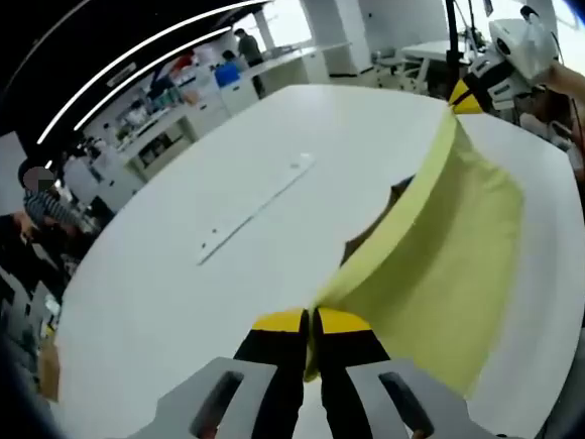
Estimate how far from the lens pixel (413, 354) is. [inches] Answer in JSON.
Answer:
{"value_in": 5.5}
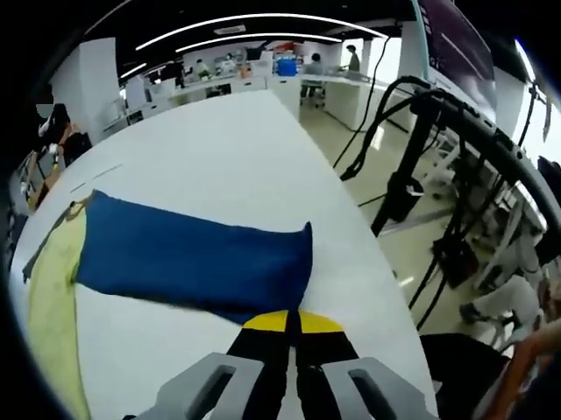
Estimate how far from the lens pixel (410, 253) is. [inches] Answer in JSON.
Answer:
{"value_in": 41.6}
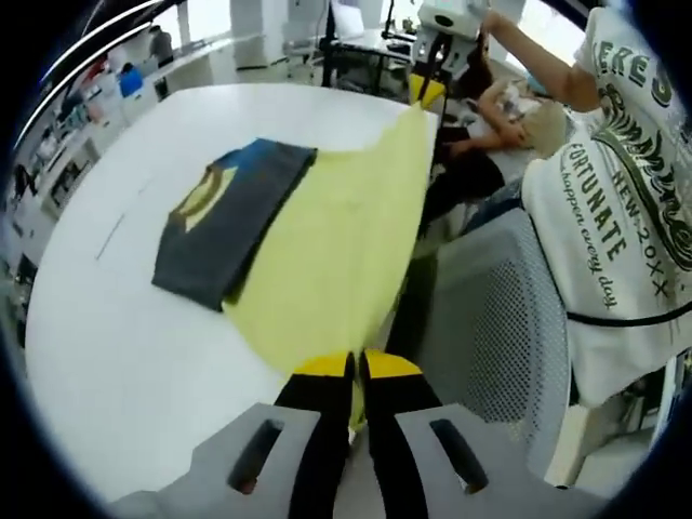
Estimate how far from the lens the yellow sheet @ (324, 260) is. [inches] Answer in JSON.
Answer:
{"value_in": 11.1}
